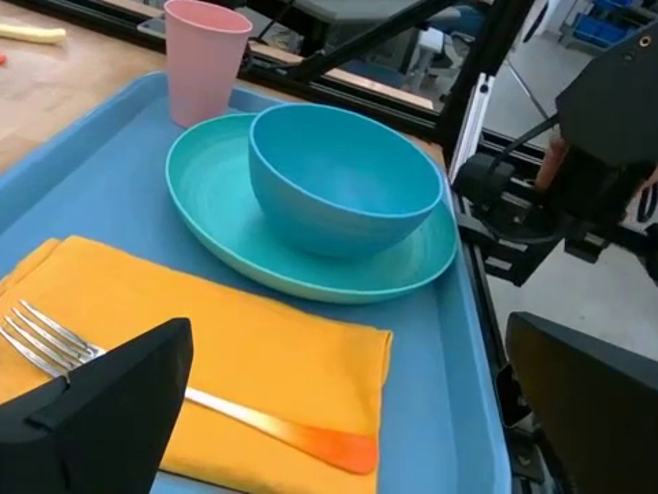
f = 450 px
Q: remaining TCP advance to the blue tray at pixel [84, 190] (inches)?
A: 10.0in
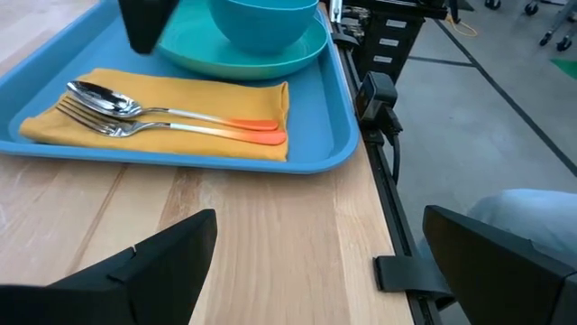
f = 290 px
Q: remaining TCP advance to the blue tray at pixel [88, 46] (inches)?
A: 12.8in
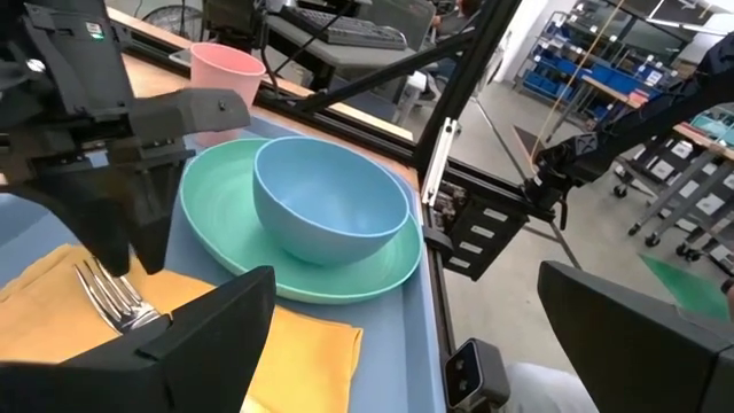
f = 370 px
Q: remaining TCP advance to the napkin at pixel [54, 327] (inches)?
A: 3.6in
